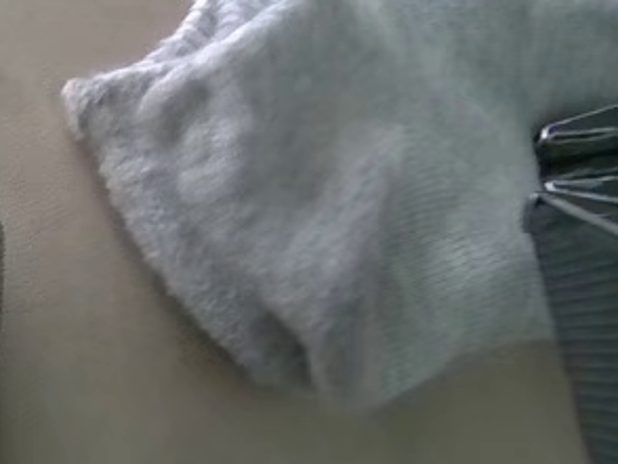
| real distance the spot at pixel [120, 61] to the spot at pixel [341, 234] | 5.0 cm |
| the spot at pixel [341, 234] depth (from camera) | 11.0 cm |
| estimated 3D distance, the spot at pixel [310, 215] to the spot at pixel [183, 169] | 1.8 cm |
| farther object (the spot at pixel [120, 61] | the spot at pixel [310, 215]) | the spot at pixel [120, 61] |
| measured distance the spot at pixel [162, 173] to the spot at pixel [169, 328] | 2.4 cm |
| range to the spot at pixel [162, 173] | 10.8 cm |
